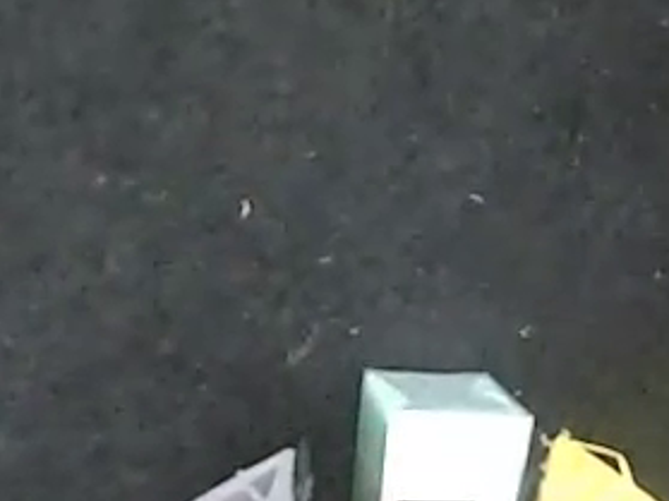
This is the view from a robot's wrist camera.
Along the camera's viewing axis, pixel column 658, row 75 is 14 cm out.
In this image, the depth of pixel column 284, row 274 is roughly 13 cm.
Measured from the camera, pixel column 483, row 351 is 14 cm away.
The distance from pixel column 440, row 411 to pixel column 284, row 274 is 3 cm.
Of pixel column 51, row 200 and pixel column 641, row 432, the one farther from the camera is pixel column 641, row 432.
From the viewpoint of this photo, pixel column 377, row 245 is 13 cm away.
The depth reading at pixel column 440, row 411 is 11 cm.
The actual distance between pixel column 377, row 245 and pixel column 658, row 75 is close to 4 cm.
